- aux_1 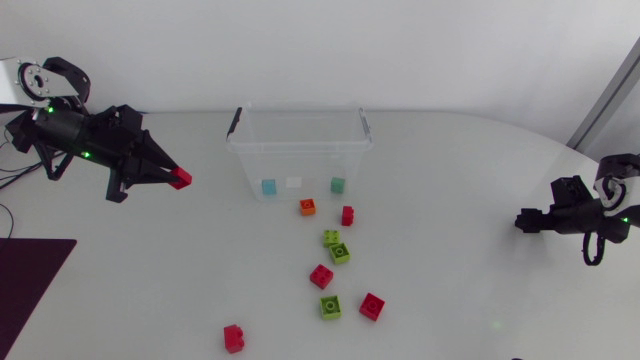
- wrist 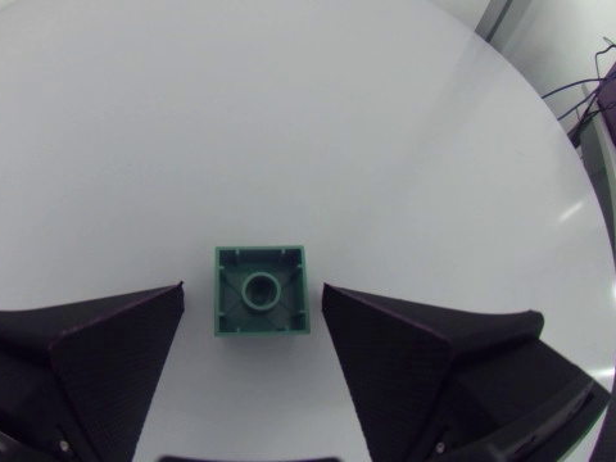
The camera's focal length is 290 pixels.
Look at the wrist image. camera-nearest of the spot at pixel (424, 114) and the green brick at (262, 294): green brick at (262, 294)
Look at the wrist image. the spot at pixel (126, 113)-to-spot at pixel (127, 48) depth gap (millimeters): 23
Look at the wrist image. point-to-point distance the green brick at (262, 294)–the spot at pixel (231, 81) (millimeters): 130
